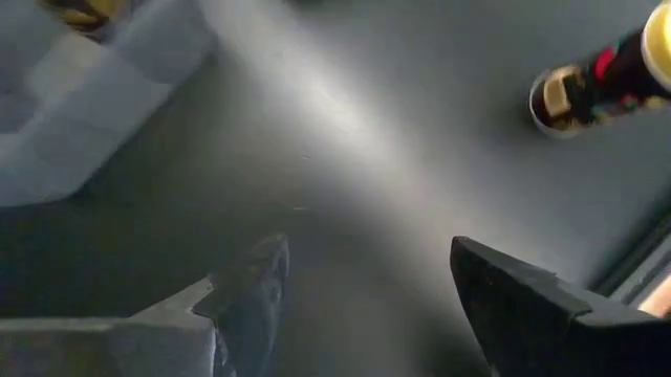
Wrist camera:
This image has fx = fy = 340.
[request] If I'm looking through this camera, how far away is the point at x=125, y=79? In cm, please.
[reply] Close to 20.0 cm.
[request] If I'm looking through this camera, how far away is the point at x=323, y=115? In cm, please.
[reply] Close to 25.9 cm.
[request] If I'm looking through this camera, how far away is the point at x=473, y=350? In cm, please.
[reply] Close to 25.2 cm.
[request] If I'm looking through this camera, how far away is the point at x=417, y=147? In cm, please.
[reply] Close to 26.0 cm.
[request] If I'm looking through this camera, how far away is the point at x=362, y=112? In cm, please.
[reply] Close to 26.0 cm.
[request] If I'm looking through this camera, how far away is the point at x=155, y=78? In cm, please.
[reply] Close to 22.6 cm.
